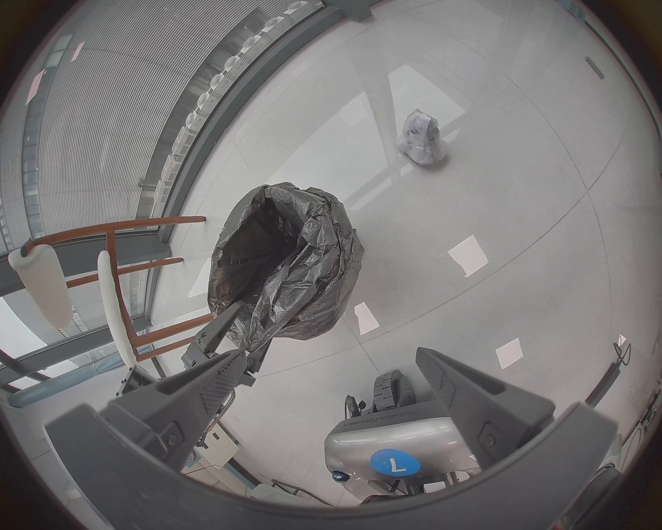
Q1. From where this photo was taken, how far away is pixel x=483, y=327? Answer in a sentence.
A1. Measured from the camera, pixel x=483, y=327 is 32.8 cm away.

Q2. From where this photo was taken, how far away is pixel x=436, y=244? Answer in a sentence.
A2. Measured from the camera, pixel x=436, y=244 is 35.3 cm away.

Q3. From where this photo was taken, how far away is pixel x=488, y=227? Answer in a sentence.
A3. Measured from the camera, pixel x=488, y=227 is 29.7 cm away.

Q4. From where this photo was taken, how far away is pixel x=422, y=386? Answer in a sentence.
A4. Measured from the camera, pixel x=422, y=386 is 40.7 cm away.

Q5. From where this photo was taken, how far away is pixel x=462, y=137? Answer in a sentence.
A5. Measured from the camera, pixel x=462, y=137 is 27.9 cm away.

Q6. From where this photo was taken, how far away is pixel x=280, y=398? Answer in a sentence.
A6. Measured from the camera, pixel x=280, y=398 is 66.6 cm away.

